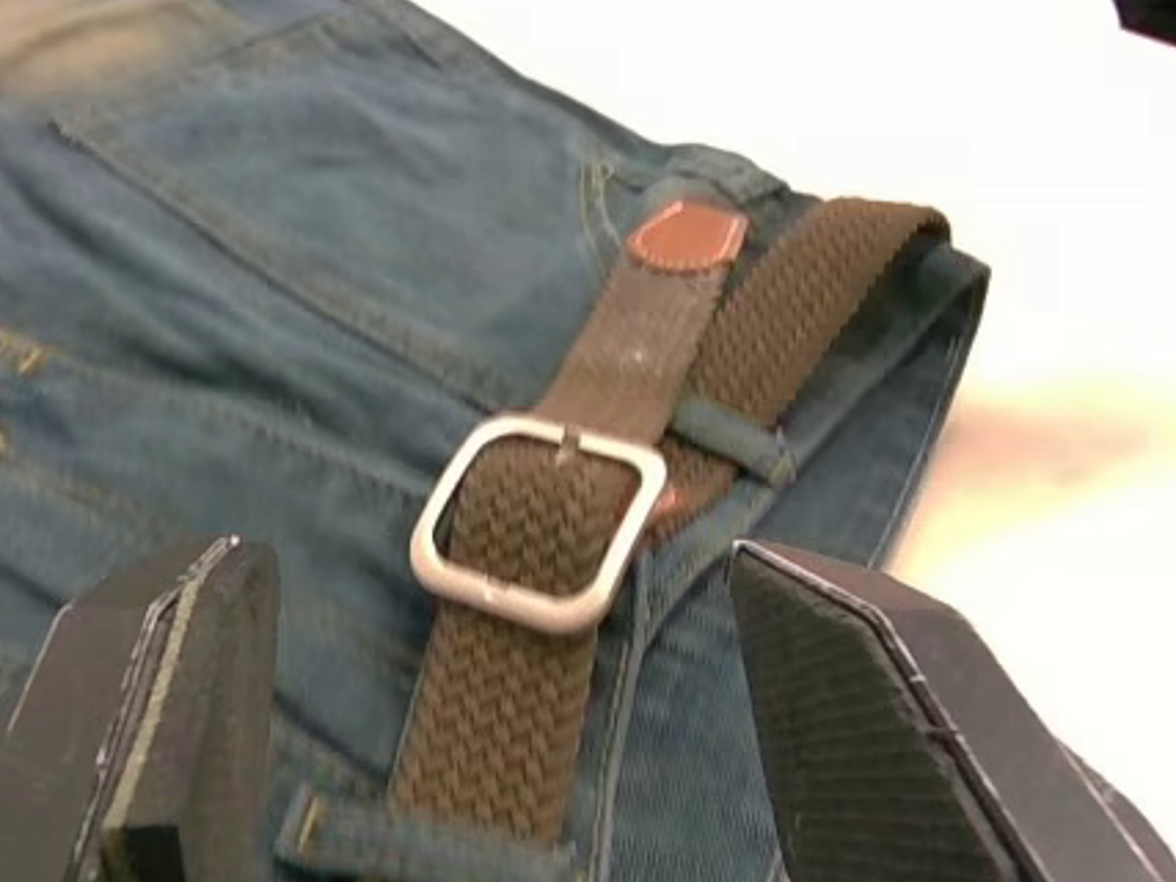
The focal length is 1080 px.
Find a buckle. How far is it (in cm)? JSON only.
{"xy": [543, 613], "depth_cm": 20.2}
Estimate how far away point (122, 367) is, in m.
0.268
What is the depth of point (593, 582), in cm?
20.4
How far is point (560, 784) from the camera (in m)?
0.189
